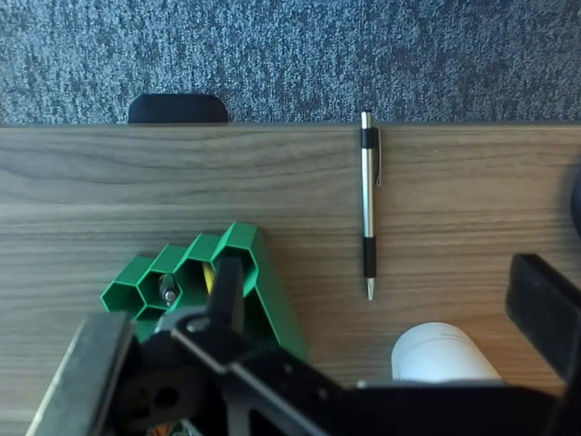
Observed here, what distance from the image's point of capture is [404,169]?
30.8 centimetres

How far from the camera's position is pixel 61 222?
0.33m

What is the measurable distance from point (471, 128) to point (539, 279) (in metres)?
0.18

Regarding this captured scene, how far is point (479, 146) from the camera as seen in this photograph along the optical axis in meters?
0.30

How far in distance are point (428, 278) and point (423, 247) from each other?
0.02 meters

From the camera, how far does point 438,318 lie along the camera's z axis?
1.113ft

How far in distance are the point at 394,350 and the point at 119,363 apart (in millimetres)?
274

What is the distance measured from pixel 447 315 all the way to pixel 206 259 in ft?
0.56

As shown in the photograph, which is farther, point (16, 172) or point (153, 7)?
point (153, 7)

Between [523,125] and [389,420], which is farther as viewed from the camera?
[523,125]

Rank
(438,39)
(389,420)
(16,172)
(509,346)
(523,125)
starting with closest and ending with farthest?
1. (389,420)
2. (523,125)
3. (16,172)
4. (509,346)
5. (438,39)

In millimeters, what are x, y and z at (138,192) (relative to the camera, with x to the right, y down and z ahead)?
(-99, -17, 320)

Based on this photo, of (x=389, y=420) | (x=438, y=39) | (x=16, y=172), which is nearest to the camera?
(x=389, y=420)

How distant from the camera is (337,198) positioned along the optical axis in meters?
0.32

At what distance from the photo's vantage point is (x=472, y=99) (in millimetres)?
992

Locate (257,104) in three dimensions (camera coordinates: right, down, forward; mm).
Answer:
(-69, -234, 1014)

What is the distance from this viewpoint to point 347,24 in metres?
0.96

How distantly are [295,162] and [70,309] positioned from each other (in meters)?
0.19

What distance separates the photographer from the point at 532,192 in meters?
0.31

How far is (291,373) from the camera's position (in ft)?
0.29

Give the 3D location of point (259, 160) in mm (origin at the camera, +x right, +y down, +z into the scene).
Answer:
(-20, -36, 311)

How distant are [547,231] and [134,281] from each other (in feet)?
0.86
